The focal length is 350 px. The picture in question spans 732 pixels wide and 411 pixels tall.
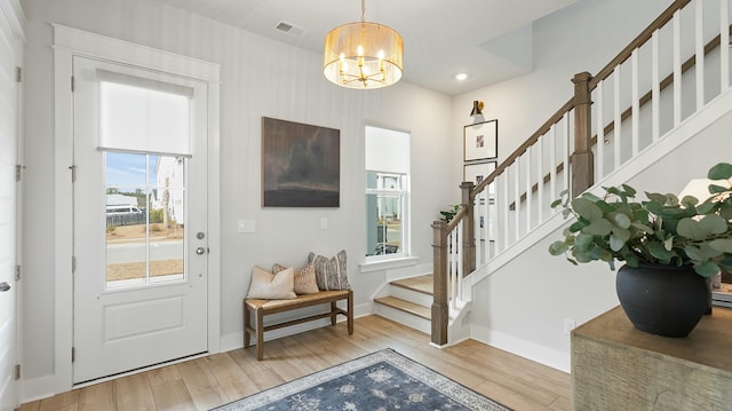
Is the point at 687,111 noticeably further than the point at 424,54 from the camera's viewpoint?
No

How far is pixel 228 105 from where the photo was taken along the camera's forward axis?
3.21 m

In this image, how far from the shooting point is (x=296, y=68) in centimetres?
364

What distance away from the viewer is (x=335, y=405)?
2307mm

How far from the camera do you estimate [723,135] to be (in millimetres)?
2098

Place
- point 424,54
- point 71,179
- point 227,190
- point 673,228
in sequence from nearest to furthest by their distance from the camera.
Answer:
point 673,228 < point 71,179 < point 227,190 < point 424,54

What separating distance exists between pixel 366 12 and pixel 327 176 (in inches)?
65.1

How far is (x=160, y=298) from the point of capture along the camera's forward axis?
9.43 feet

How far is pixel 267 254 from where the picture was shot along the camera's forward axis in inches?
136

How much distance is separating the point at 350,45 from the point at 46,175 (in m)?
2.28

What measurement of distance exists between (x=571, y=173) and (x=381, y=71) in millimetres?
1915

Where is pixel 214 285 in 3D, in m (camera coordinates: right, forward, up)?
(-1.34, 3.11, -0.71)

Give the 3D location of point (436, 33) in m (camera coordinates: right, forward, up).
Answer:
(0.67, 3.35, 1.64)

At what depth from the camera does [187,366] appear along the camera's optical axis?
9.41 ft

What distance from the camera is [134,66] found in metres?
2.75

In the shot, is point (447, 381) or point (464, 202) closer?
point (447, 381)

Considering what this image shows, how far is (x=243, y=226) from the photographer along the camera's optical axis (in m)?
3.30

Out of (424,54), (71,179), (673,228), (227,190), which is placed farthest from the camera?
(424,54)

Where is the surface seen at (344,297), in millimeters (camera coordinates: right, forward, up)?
(-214, 3553, -925)

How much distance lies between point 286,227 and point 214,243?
728 mm

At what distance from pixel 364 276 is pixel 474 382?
73.4 inches

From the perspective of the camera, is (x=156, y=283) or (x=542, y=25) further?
(x=542, y=25)

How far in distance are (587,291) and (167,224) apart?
3380 mm
